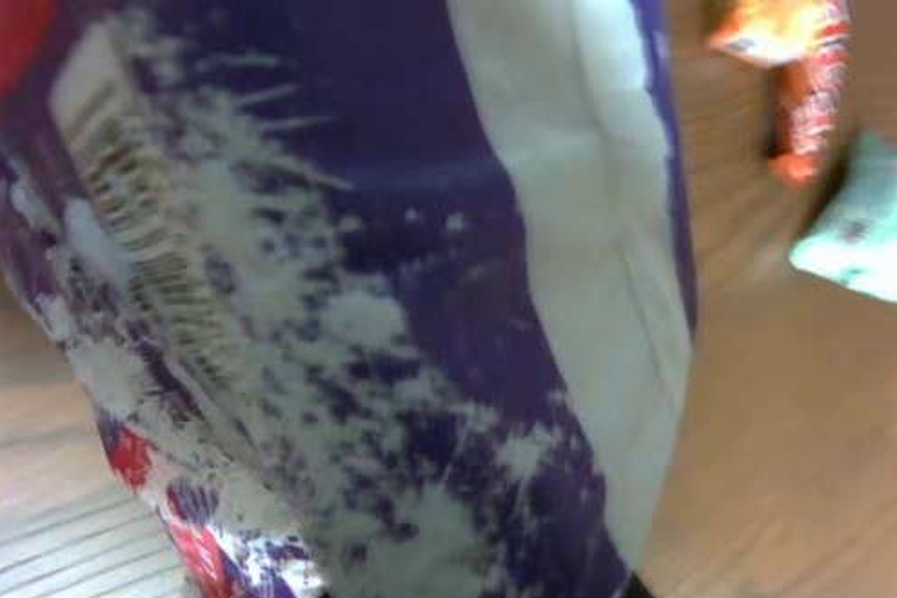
The gripper should point straight at the orange packet seen at x=810, y=75. How far must it move in each in-plane direction, in cm? Answer in a sentence. -> That's 18.5 centimetres right and 6.2 centimetres up.
Find the distance between the orange packet seen at x=810, y=75 and the camera. Use cm. Answer in a sentence. -> I'd estimate 32.2 centimetres.
